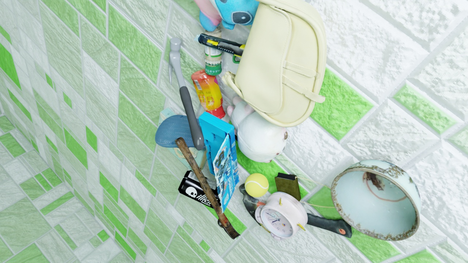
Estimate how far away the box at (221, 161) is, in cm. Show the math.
Opposite edges: (203, 112), (224, 210)
Real span ≈ 25.1 cm
Span in the image = √((224 - 203)² + (210 - 112)²) = 100 px
Focal length ≈ 340 px
Depth = focal length × real span / span in the image = 340 × 25.1 / 100 = 85.3 cm
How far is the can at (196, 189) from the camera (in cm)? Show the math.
Opposite edges: (179, 185), (220, 204)
Real span ≈ 14.4 cm
Span in the image = √((220 - 179)² + (204 - 185)²) = 45 px
Depth = focal length × real span / span in the image = 340 × 14.4 / 45 = 108.8 cm
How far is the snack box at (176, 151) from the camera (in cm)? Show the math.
Opposite edges: (159, 113), (203, 168)
Real span ≈ 22.6 cm
Span in the image = √((203 - 159)² + (168 - 113)²) = 70 px
Depth = focal length × real span / span in the image = 340 × 22.6 / 70 = 109.8 cm
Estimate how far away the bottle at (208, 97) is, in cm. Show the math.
Opposite edges: (202, 69), (220, 119)
Real span ≈ 13.6 cm
Span in the image = √((220 - 202)² + (119 - 69)²) = 53 px
Depth = focal length × real span / span in the image = 340 × 13.6 / 53 = 87.2 cm
